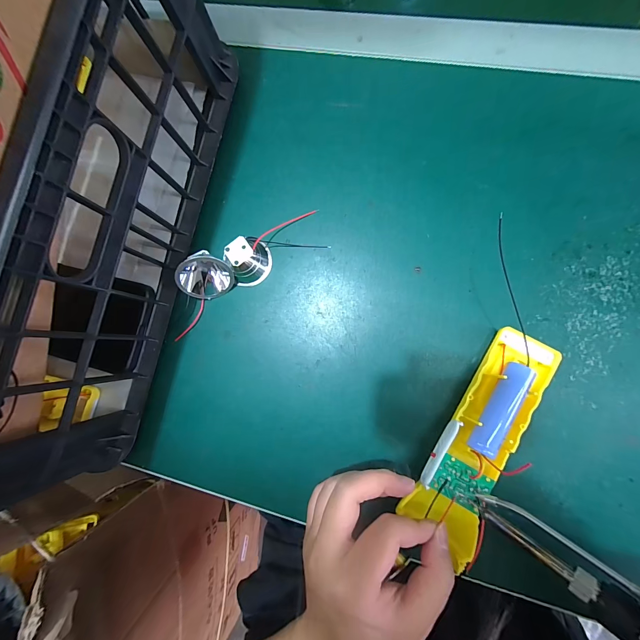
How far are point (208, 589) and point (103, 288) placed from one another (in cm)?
59.5

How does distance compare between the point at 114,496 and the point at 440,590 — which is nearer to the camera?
the point at 440,590

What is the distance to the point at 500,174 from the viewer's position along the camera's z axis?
0.790 feet

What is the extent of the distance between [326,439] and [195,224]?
0.218 meters

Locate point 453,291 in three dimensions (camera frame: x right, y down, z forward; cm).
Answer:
(10.8, -2.3, 23.9)

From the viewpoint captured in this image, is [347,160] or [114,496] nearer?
[347,160]

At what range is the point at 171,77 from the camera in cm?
21.1

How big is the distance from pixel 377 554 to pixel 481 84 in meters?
0.358

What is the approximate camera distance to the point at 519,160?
9.46 inches

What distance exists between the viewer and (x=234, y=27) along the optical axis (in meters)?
0.269

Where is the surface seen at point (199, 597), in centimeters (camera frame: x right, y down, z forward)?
(-20.0, 46.2, 49.2)

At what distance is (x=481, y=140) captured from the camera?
246mm

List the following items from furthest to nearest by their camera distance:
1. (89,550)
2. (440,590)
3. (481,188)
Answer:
(89,550)
(481,188)
(440,590)

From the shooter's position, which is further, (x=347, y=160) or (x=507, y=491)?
(x=347, y=160)

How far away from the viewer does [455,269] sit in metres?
0.240

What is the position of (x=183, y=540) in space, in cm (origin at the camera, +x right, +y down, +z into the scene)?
(-21.9, 35.5, 47.6)

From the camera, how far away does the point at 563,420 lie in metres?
0.219

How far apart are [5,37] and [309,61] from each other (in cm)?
22.0

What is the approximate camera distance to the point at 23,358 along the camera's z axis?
178 millimetres

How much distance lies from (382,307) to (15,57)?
0.806 ft

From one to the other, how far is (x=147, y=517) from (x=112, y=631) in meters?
0.115

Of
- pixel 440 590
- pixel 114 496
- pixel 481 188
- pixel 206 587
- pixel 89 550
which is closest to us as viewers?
pixel 440 590

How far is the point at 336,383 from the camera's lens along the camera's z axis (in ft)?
0.802
